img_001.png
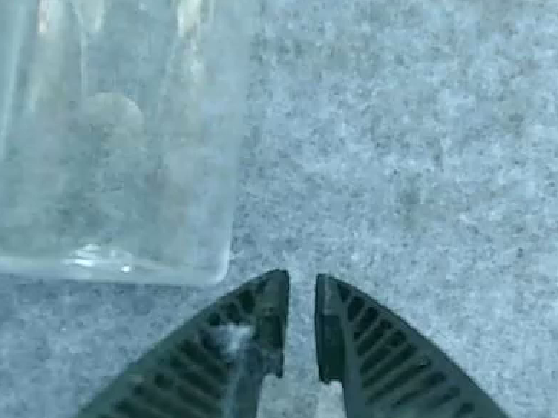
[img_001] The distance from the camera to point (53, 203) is 13.7 centimeters.
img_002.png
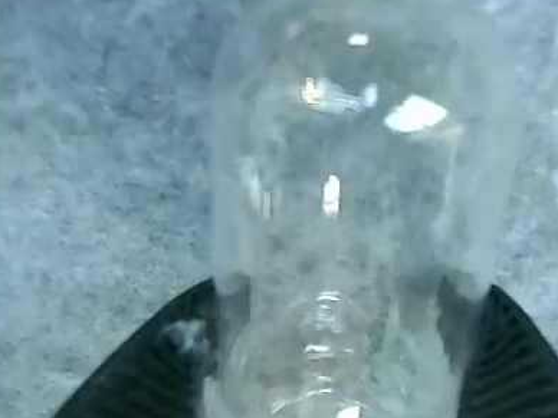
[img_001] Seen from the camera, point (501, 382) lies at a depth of 13.3 centimeters.
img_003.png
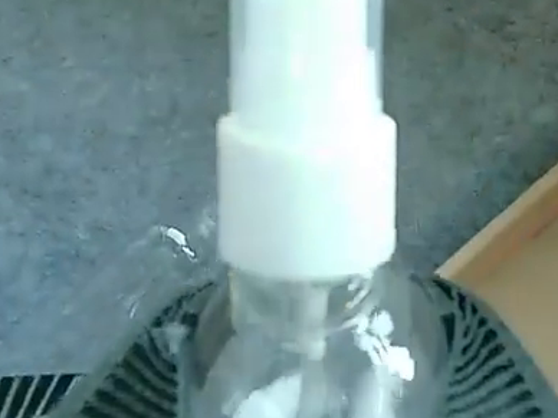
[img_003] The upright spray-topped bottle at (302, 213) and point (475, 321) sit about 3.7 centimeters from each other.
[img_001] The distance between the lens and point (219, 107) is 13.7 centimeters.
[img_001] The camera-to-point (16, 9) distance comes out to 13.9 centimeters.
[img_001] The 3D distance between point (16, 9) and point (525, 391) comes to 13.2 centimeters.
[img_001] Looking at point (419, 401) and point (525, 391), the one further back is point (525, 391).
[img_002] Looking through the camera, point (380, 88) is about 9.9 centimeters away.
